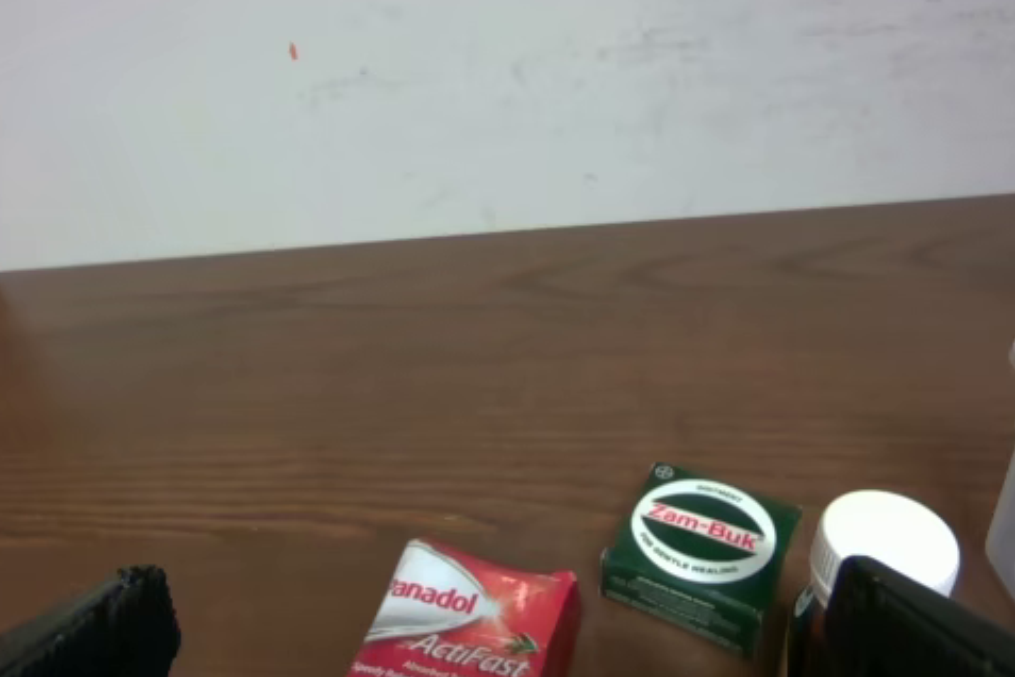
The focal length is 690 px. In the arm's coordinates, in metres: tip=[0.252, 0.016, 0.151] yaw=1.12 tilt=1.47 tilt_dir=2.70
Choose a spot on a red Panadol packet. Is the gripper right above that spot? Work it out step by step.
Red Panadol packet: at (467, 650)
Where the gripper would land: below the picture
Error right in the picture ~ -0.016 m
Error up in the picture ~ 0.081 m
Picture right, in the arm's axes = (cos(yaw), sin(yaw)) = (cos(1.12), sin(1.12)) = (0.436, 0.900)
Picture up, in the arm's axes = (-sin(yaw), cos(yaw)) = (-0.900, 0.436)
Move = error right * picture right + error up * picture up = -0.016 * (0.436, 0.900) + 0.081 * (-0.900, 0.436) = (-0.080, 0.021) m
New position = tip + move = (0.252, 0.016) + (-0.080, 0.021) = (0.172, 0.037) m
Distance to move = sqrt((-0.080)**2 + 0.021**2) = 0.083 m
Lined up (within 0.02 m)? 0.083 >= 0.02, so no
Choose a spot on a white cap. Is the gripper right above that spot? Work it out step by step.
White cap: at (877, 524)
Where the gripper would land: below the picture
Error right in the picture ~ 0.092 m
Error up in the picture ~ 0.056 m
Picture right, in the arm's axes = (cos(yaw), sin(yaw)) = (cos(1.12), sin(1.12)) = (0.436, 0.900)
Picture up, in the arm's axes = (-sin(yaw), cos(yaw)) = (-0.900, 0.436)
Move = error right * picture right + error up * picture up = 0.092 * (0.436, 0.900) + 0.056 * (-0.900, 0.436) = (-0.010, 0.107) m
New position = tip + move = (0.252, 0.016) + (-0.010, 0.107) = (0.242, 0.123) m
Distance to move = sqrt((-0.010)**2 + 0.107**2) = 0.107 m
Lined up (within 0.02 m)? 0.107 >= 0.02, so no
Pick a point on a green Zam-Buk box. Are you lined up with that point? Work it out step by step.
Green Zam-Buk box: at (694, 556)
Where the gripper would land: below the picture
Error right in the picture ~ 0.071 m
Error up in the picture ~ 0.122 m
Picture right, in the arm's axes = (cos(yaw), sin(yaw)) = (cos(1.12), sin(1.12)) = (0.436, 0.900)
Picture up, in the arm's axes = (-sin(yaw), cos(yaw)) = (-0.900, 0.436)
Move = error right * picture right + error up * picture up = 0.071 * (0.436, 0.900) + 0.122 * (-0.900, 0.436) = (-0.079, 0.117) m
New position = tip + move = (0.252, 0.016) + (-0.079, 0.117) = (0.173, 0.133) m
Distance to move = sqrt((-0.079)**2 + 0.117**2) = 0.141 m
Lined up (within 0.02 m)? 0.141 >= 0.02, so no
